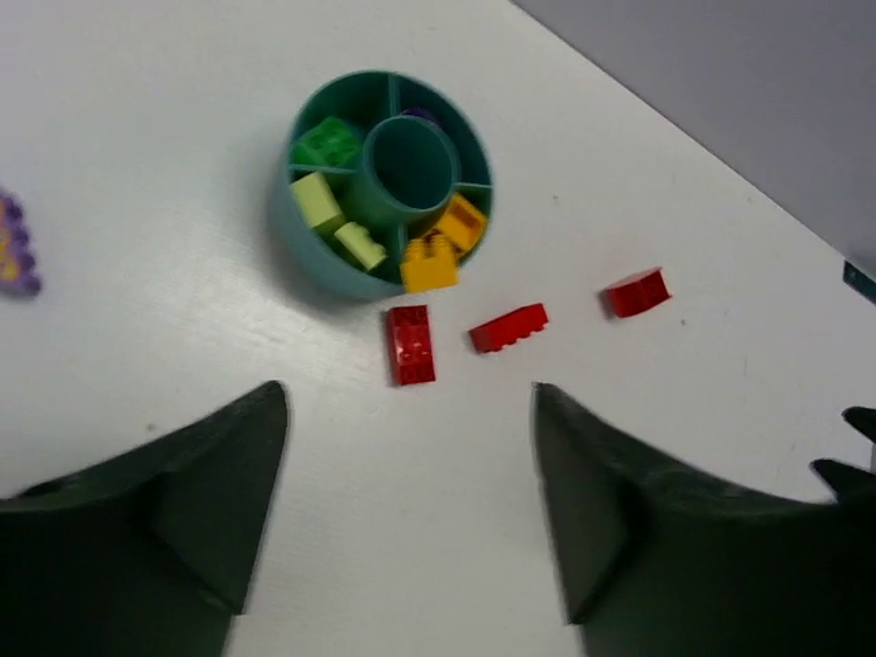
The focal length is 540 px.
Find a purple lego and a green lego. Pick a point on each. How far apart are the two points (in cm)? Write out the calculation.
Purple lego: at (22, 273), depth ≈ 32.1 cm
Green lego: at (315, 197), depth ≈ 33.5 cm
Offset across the image ≈ 18.1 cm
Depth offset = 33.5 - 32.1 = 1.4 cm
Total distance = √(offset across the image² + depth offset²) = √(18.1² + 1.4²) = 18.2 cm
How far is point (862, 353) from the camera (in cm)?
73.7
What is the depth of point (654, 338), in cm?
57.2
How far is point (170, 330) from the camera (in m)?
0.378
